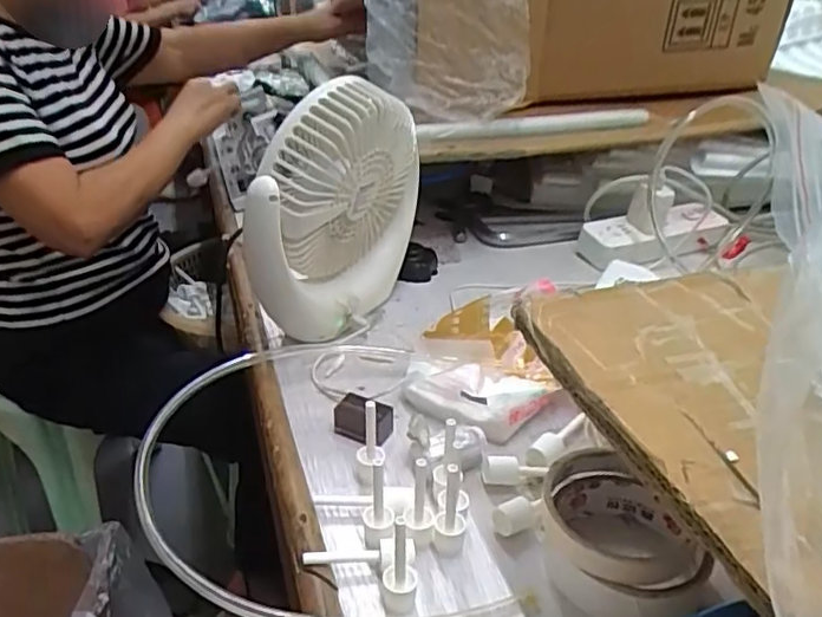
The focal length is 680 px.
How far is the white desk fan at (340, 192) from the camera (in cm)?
58.7
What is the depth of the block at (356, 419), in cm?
49.9
